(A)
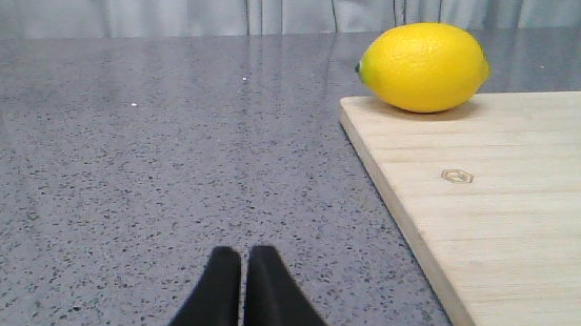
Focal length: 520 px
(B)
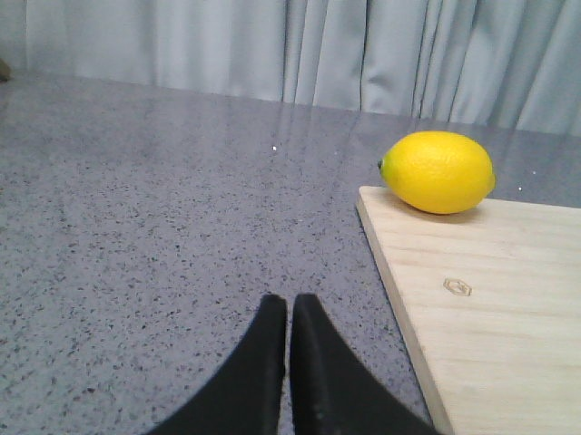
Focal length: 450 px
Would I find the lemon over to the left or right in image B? right
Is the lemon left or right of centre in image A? right
